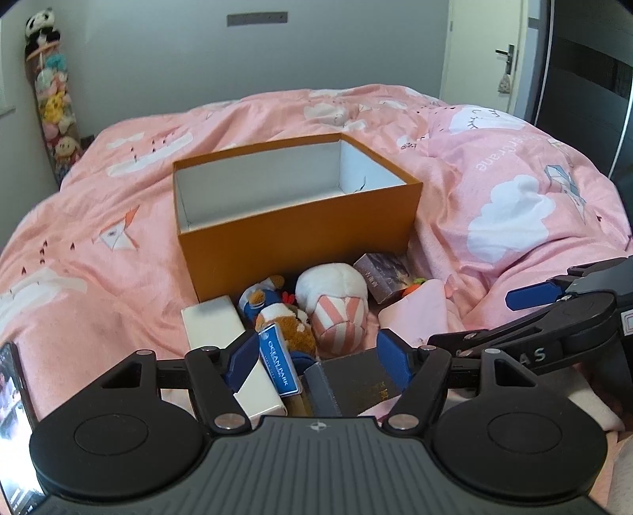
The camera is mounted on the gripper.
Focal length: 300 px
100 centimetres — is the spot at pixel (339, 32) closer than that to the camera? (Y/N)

N.

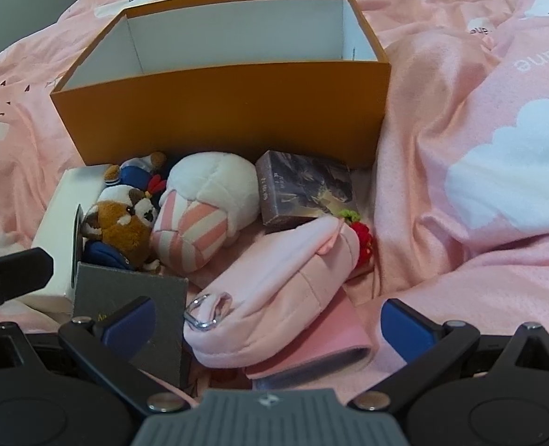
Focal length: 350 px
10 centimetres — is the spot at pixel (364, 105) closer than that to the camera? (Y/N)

N.

